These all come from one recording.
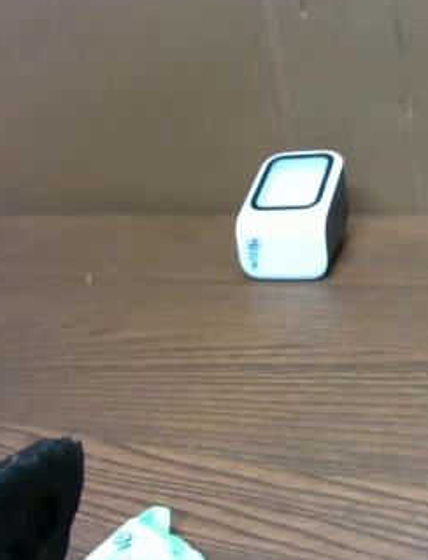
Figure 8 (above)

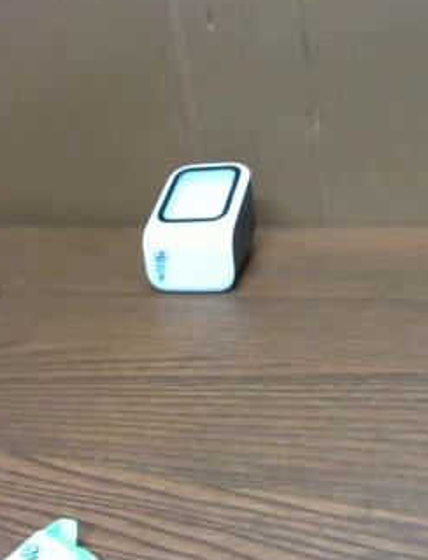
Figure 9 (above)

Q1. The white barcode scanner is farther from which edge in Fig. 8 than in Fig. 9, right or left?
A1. left

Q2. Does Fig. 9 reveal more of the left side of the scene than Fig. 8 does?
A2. no

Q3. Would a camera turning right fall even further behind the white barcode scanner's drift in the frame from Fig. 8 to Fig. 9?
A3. yes

